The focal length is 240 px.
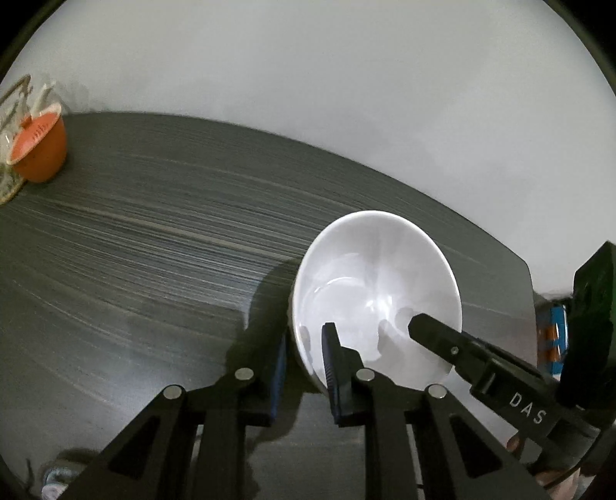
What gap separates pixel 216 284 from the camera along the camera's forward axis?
173mm

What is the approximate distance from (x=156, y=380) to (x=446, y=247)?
35.0 cm

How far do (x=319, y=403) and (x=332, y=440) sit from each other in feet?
0.127

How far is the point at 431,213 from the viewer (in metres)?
0.290

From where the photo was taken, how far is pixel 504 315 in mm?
290

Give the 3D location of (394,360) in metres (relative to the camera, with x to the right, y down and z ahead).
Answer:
(0.063, 0.069, 0.149)

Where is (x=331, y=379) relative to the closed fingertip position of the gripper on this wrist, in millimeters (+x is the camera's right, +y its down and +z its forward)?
(10, 7, -53)

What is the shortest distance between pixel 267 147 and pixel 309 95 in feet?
0.245

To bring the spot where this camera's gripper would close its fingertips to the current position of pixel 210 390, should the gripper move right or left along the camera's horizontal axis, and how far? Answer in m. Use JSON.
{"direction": "left", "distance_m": 0.030}

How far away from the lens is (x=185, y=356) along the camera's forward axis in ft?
0.482

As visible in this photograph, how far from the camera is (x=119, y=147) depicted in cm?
17.9

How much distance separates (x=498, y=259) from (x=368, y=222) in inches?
15.11

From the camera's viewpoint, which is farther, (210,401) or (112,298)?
(112,298)

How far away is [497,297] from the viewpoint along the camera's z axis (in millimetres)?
294

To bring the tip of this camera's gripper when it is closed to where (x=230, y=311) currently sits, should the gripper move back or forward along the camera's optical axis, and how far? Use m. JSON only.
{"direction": "forward", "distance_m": 0.039}

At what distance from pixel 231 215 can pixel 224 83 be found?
149 mm

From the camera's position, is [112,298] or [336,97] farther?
[336,97]

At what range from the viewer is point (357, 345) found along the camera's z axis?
0.156m

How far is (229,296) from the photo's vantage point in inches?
6.83

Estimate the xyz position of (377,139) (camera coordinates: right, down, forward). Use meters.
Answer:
(0.084, -0.144, 0.237)

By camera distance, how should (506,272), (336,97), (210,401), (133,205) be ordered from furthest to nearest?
(506,272)
(336,97)
(133,205)
(210,401)

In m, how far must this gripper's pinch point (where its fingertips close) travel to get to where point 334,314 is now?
0.030

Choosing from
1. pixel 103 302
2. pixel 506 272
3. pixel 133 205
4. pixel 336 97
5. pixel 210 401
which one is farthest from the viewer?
pixel 506 272

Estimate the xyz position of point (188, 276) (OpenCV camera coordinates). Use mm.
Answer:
(-90, 10, 168)

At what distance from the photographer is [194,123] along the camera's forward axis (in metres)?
0.219
